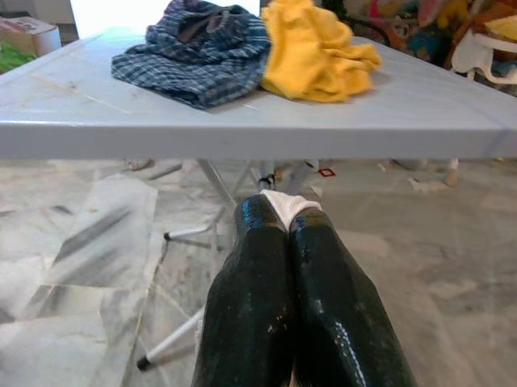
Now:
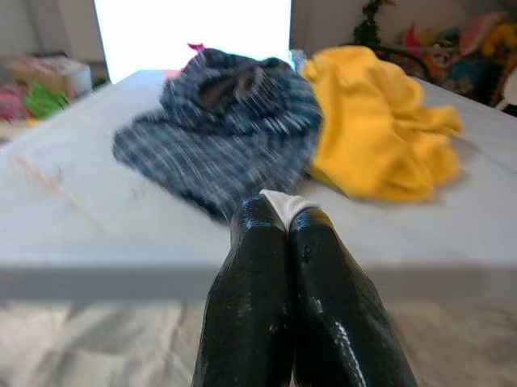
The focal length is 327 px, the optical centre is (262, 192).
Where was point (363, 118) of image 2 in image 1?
[299, 44]
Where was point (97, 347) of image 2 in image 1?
[86, 282]
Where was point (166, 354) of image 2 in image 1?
[149, 285]
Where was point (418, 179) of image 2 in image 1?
[335, 85]
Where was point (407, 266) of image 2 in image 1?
[321, 132]
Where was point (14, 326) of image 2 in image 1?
[5, 268]
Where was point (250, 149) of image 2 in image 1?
[220, 70]
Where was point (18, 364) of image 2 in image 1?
[14, 297]
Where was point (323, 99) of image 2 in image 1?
[272, 32]
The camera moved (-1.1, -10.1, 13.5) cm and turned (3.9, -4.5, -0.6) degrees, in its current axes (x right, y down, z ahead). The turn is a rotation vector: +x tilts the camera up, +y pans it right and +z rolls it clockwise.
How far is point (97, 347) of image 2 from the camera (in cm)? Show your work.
Match in image 1: (86, 282)
Lens distortion: small
Corrected for the turn = (86, 282) rotated by (-3.9, 4.5, 0.6) degrees = (114, 301)
Parallax in y = 301 - 347 = -46 px
Pixels from centre = 301 - 192 = 109 px
Depth = (focal length · move down - pixels from centre · move ahead) / parallax = (327 · (-10.1) - 109 · 13.5) / (-46) = (-3302.7 - 1471.5) / (-46) = -4774.2 / (-46) = 103.8 cm
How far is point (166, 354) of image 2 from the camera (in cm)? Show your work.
Match in image 1: (149, 285)
Lens distortion: small
Corrected for the turn = (149, 285) rotated by (-3.9, 4.5, 0.6) degrees = (174, 306)
Parallax in y = 306 - 354 = -48 px
Pixels from centre = 306 - 192 = 114 px
Depth = (focal length · move down - pixels from centre · move ahead) / parallax = (327 · (-10.1) - 114 · 13.5) / (-48) = (-3302.7 - 1539) / (-48) = -4841.7 / (-48) = 100.9 cm
